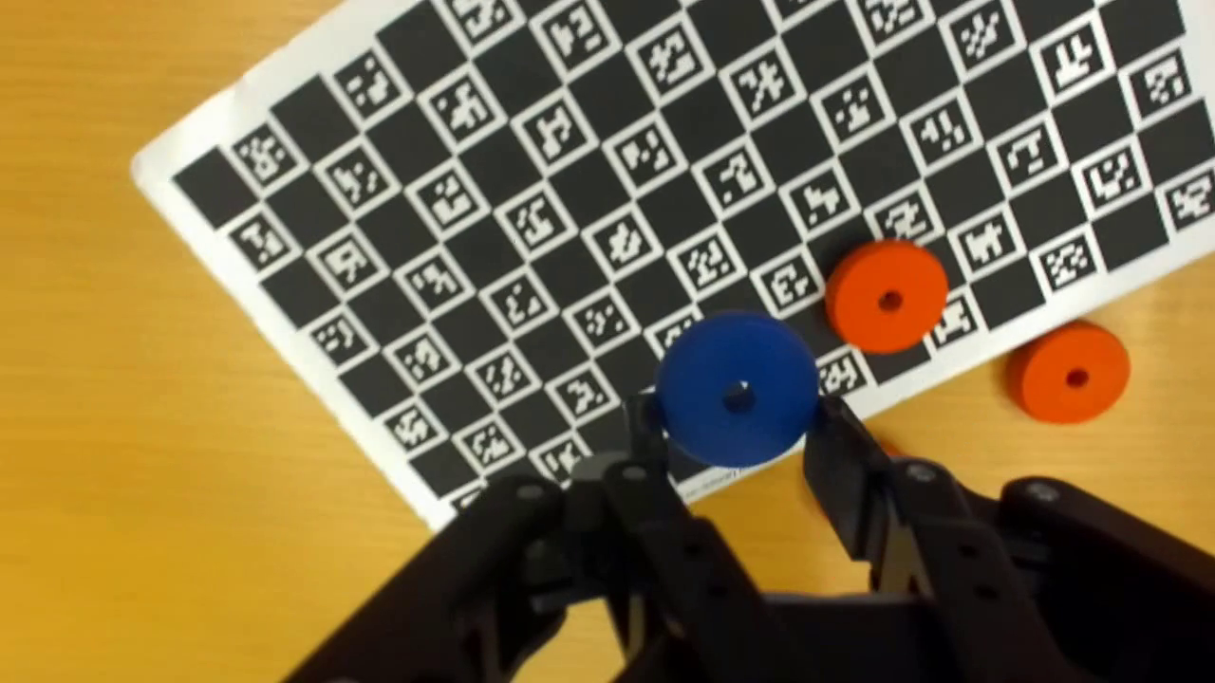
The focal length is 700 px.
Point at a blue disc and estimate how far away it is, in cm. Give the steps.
Position in the image: (738, 360)
Endpoints: (656, 390), (818, 390)
Apparent size = 818 - 656 = 162 px
Physical size ≈ 3.8 cm
Depth = focal length · physical size / apparent size = 700 · 3.8 / 162 = 16.4 cm
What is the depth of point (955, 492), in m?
0.121
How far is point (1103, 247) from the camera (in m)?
0.224
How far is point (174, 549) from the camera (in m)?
0.284
